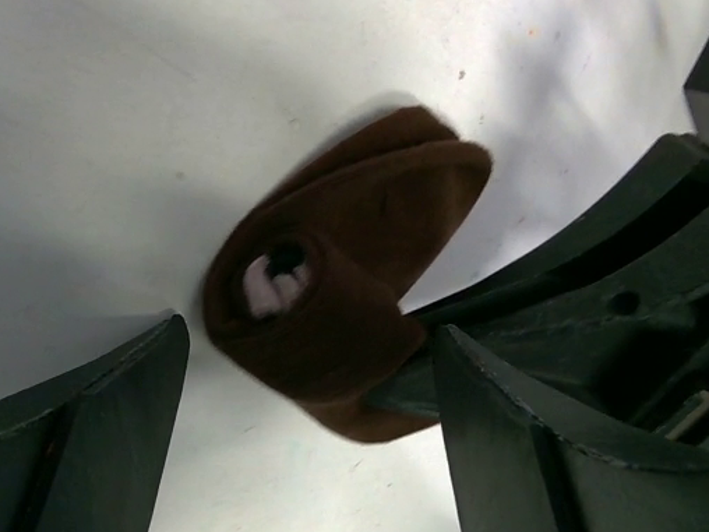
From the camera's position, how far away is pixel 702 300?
0.493 feet

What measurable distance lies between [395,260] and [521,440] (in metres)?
0.112

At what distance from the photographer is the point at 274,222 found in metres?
0.155

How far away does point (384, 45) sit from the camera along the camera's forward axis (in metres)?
0.162

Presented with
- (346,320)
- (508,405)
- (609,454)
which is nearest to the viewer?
(609,454)

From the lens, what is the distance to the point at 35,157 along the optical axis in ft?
0.350

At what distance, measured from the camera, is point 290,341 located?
149 millimetres

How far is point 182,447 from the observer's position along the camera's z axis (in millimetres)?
171

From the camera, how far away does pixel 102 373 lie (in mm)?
100

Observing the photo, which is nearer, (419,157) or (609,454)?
(609,454)

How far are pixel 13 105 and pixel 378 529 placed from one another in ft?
0.960

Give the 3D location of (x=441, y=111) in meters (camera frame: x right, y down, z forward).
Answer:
(0.031, -0.055, 0.195)

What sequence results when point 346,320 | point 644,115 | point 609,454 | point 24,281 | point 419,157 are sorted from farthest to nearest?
point 644,115
point 419,157
point 346,320
point 24,281
point 609,454

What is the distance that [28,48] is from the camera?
0.098 m

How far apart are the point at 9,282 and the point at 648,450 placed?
0.395ft

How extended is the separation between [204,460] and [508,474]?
125 millimetres

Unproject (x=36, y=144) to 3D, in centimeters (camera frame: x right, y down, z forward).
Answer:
(-6.3, -2.4, 10.6)

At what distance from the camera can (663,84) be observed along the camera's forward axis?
13.29 inches

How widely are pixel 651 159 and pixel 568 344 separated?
6.0cm

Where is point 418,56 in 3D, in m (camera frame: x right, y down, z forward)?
(0.020, -0.066, 0.174)

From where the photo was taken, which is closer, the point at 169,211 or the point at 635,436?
the point at 635,436

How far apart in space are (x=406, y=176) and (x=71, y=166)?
0.100 metres

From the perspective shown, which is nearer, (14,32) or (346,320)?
(14,32)
